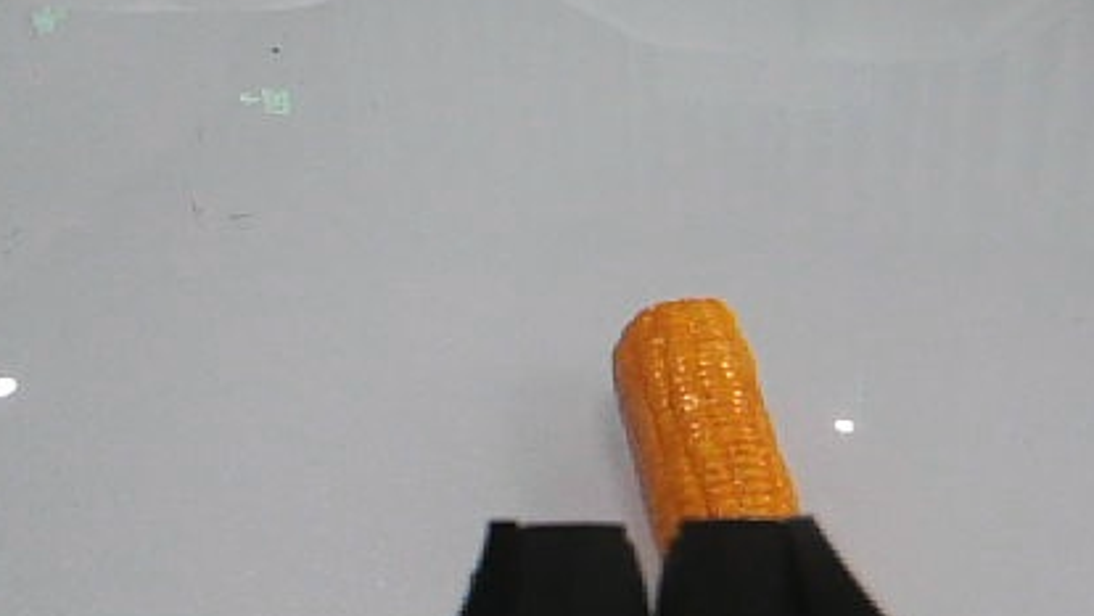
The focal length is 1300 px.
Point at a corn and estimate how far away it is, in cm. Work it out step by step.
Pixel: (685, 376)
Edges: (629, 437), (761, 399)
Apparent span = √((761 − 629)² + (437 − 399)²) = 137 px
Real span ≈ 4.0 cm
Depth = focal length × real span / apparent span = 1300 × 4.0 / 137 = 38.0 cm
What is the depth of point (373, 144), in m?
0.634
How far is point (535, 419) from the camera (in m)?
0.432
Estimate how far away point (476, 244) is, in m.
0.539
